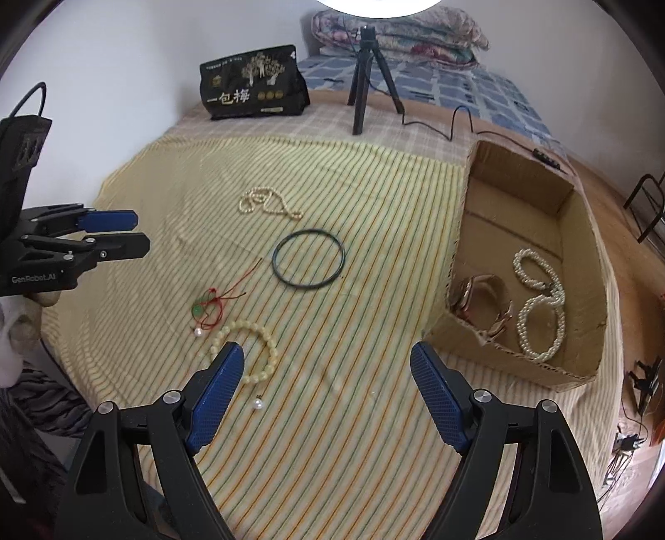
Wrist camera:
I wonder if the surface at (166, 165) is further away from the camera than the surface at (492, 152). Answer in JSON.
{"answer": true}
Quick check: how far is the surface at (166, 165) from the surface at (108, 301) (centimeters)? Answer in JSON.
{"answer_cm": 27.7}
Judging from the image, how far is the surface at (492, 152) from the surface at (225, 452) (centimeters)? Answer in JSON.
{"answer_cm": 43.1}
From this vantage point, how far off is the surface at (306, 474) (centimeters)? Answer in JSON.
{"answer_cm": 15.1}
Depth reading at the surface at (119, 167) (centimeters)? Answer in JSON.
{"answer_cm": 40.1}
